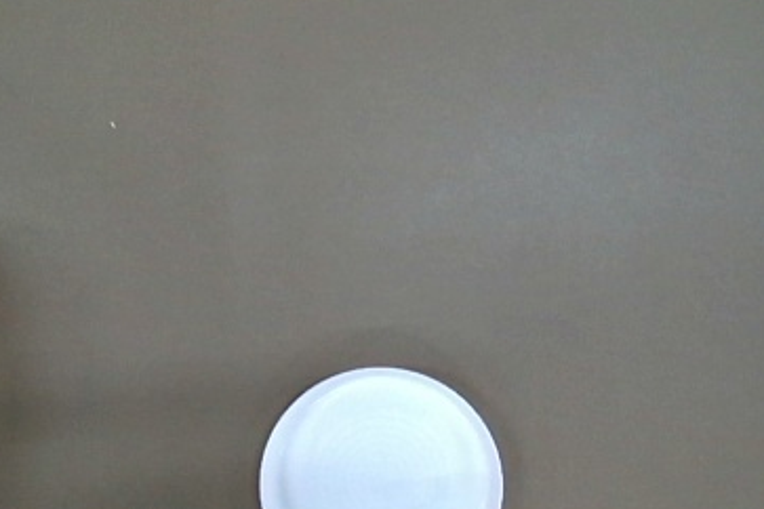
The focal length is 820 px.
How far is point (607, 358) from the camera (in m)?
0.619
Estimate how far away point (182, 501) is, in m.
0.636
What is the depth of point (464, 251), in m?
0.613
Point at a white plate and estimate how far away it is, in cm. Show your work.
Location: (377, 455)
Opposite edges: (262, 485), (501, 485)
Size in the image = 501 - 262 = 239 px
True size ≈ 18.3 cm
Depth = focal length * true size / size in the image = 820 * 18.3 / 239 = 62.8 cm
